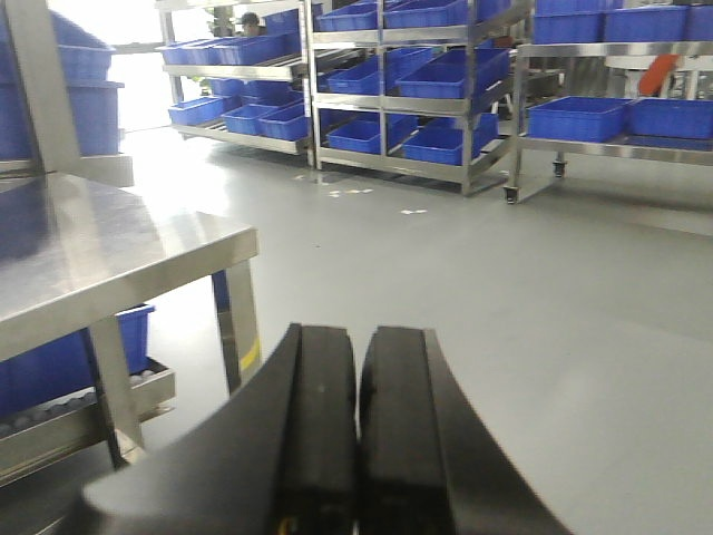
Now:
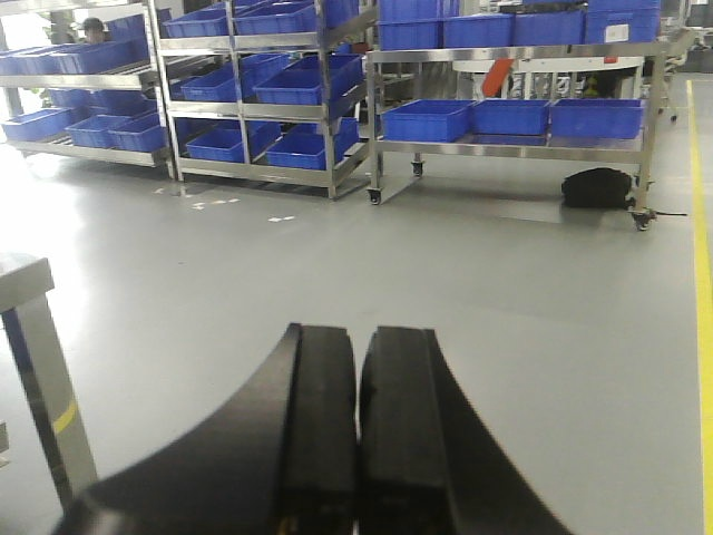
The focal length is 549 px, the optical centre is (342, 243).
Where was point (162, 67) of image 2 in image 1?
[311, 60]
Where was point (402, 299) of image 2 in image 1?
[534, 303]
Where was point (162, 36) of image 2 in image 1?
[314, 30]
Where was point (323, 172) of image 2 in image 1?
[458, 167]
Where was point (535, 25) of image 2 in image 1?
[711, 18]
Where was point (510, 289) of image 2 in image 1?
[660, 305]
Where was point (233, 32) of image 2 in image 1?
[382, 26]
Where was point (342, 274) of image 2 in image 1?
[471, 272]
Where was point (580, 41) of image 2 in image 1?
out of view
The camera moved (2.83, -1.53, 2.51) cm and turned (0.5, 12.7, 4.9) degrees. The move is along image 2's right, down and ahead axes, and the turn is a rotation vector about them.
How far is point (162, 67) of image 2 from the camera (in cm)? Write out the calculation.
Same point in image 1: (311, 60)
Lens distortion: small
Without the rotation = (311, 60) rotated by (-0.5, -12.7, -4.9) degrees = (169, 67)
Disparity in x = 169 - 162 = 7 px, too small to triangulate
Depth ≈ 361.4 cm
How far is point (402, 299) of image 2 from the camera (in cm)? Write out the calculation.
Same point in image 1: (534, 303)
Lens distortion: small
Without the rotation = (534, 303) rotated by (-0.5, -12.7, -4.9) degrees = (410, 294)
Disparity in x = 410 - 402 = 8 px, too small to triangulate
Depth ≈ 207.0 cm
